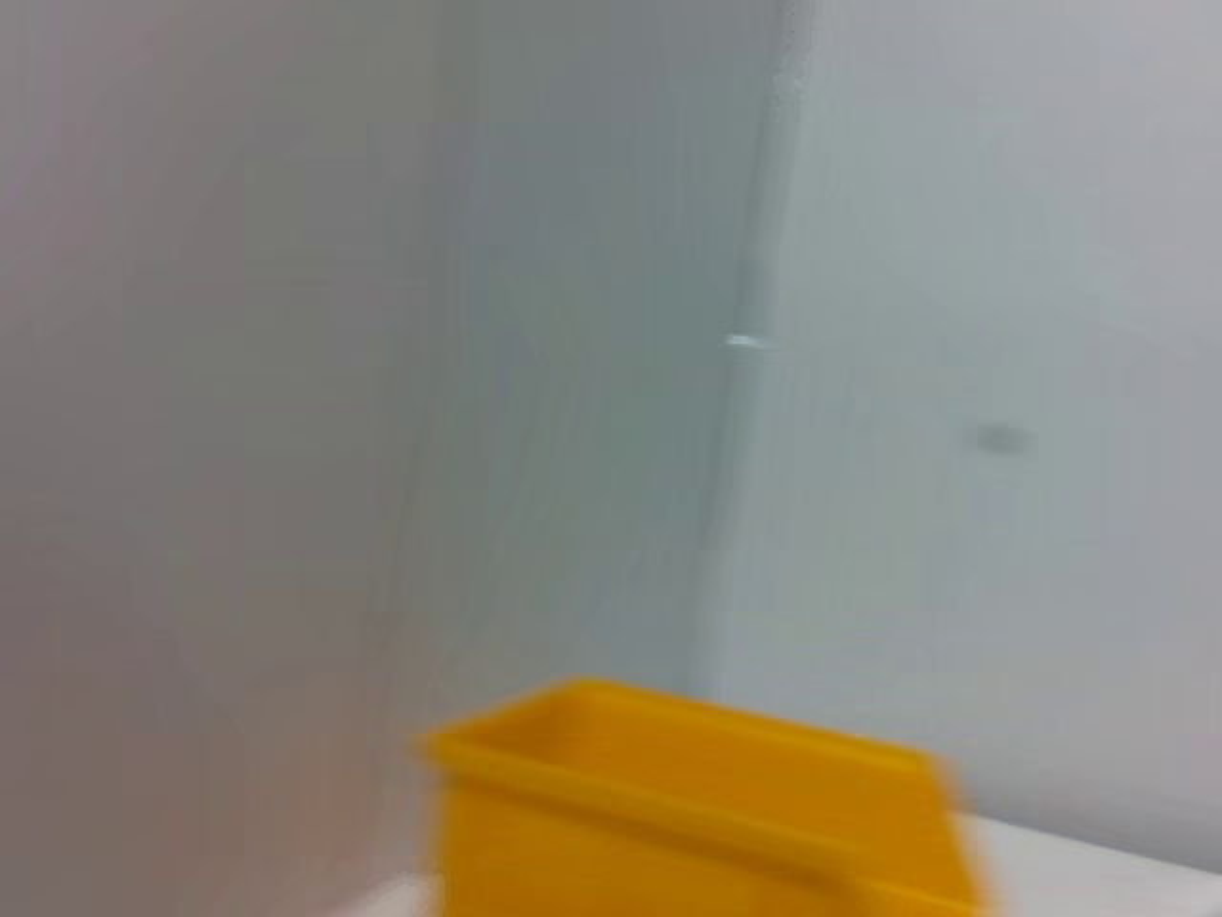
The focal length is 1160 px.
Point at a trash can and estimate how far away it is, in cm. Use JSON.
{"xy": [688, 812], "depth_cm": 43.3}
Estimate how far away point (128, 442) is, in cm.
43.9
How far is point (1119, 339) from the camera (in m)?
0.810
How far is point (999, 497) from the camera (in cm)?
84.7
